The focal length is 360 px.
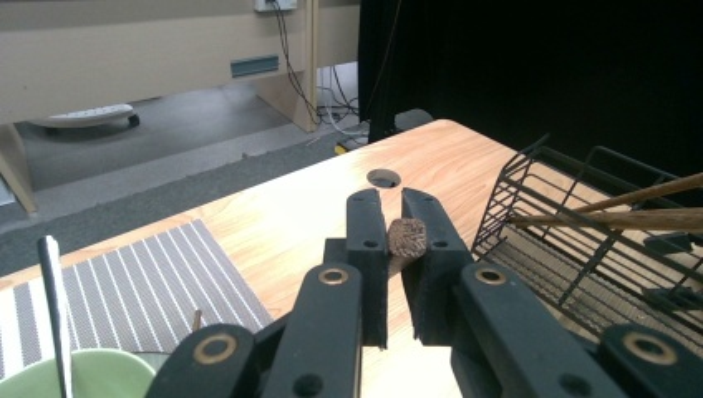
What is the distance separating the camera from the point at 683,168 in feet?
3.33

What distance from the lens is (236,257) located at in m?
0.38

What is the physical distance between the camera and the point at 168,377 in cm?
5.1

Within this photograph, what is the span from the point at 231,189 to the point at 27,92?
2.238ft

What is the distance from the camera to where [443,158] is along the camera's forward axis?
23.01 inches

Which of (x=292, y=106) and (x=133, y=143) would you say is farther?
(x=292, y=106)

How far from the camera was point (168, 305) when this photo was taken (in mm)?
330

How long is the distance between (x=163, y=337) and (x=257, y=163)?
1358 mm

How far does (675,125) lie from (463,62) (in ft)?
2.48

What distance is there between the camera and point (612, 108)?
110.5 centimetres

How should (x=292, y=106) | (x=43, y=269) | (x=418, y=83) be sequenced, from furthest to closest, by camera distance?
(x=292, y=106) → (x=418, y=83) → (x=43, y=269)

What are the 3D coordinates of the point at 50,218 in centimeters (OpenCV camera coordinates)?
(-103.9, 6.6, 122.9)

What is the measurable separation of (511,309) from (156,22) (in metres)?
1.47

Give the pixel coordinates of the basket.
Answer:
[581, 249]

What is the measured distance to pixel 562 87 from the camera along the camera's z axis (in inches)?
47.34

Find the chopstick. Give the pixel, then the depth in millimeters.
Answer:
(407, 237), 84 millimeters

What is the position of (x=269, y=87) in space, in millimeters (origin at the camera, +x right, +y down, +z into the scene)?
(-473, -639, 2052)

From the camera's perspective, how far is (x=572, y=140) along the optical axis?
1.23m

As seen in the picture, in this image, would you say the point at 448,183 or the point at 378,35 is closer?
the point at 448,183
